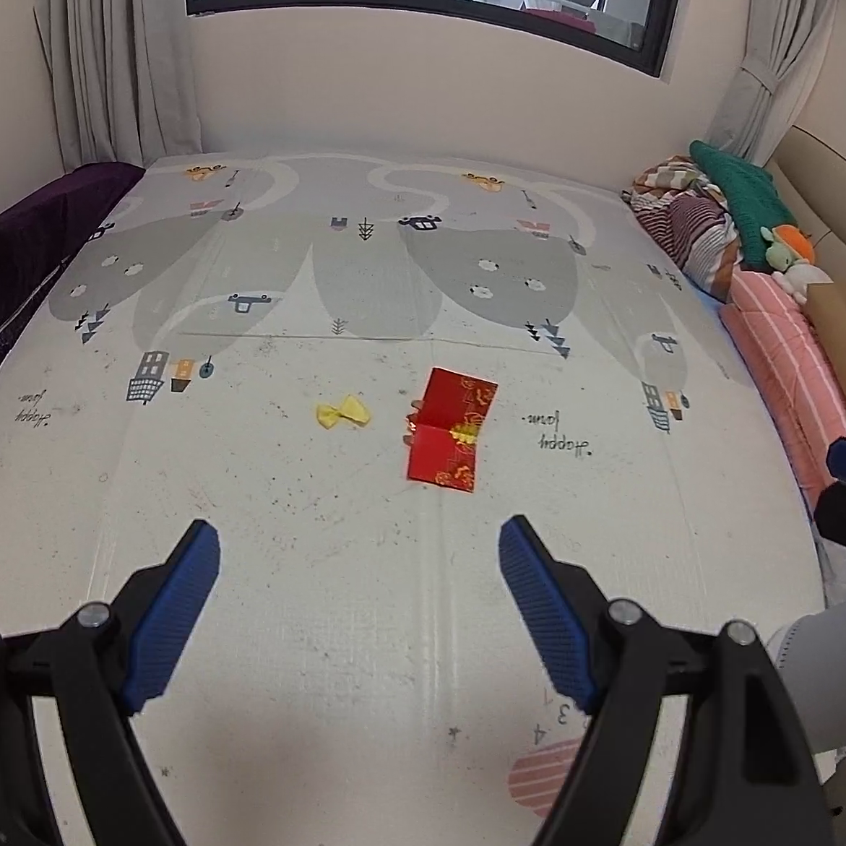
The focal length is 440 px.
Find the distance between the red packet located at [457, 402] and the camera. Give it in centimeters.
55.3 centimeters
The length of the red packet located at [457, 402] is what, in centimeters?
13.8 centimeters
